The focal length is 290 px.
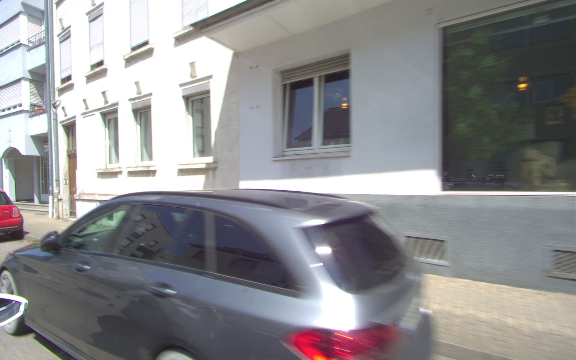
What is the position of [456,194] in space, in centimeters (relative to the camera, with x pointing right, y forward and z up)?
(235, 413, -12)

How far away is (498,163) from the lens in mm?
4130

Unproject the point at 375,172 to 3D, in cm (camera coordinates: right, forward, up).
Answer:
(140, 473, 21)

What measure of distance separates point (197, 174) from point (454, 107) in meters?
5.56

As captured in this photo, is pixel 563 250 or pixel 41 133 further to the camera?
pixel 41 133

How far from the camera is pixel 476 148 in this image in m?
4.18

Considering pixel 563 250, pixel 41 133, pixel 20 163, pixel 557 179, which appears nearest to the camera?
pixel 563 250

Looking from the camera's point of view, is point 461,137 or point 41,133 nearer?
point 461,137

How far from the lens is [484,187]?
158 inches

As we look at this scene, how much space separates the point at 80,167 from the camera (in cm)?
1073

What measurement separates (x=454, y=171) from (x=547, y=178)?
1080mm

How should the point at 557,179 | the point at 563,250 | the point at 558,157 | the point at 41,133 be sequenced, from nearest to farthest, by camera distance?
1. the point at 563,250
2. the point at 557,179
3. the point at 558,157
4. the point at 41,133

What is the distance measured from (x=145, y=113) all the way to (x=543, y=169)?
9669 mm

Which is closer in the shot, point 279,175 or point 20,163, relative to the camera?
point 279,175

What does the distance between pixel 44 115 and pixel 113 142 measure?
500cm

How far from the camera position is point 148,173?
8.38 meters

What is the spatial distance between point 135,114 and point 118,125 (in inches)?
84.2

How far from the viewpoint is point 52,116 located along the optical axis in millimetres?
12087

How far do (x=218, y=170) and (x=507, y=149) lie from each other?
17.8 feet

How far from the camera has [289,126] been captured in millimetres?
6263

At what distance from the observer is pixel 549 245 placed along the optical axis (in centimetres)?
357

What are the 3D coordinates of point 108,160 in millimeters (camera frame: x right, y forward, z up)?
(-6166, 10086, 836)

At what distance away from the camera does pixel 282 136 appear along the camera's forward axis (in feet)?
19.7
